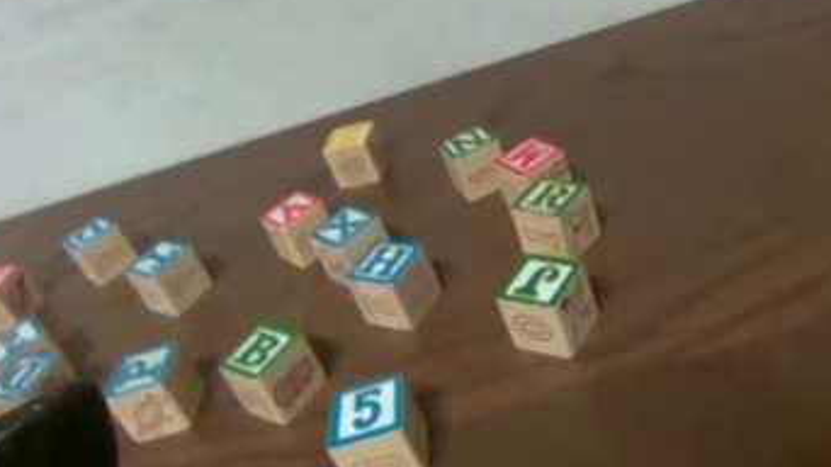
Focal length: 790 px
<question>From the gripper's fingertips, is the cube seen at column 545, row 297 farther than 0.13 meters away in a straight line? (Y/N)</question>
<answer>Y</answer>
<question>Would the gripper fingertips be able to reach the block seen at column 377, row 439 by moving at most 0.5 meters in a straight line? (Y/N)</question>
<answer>Y</answer>
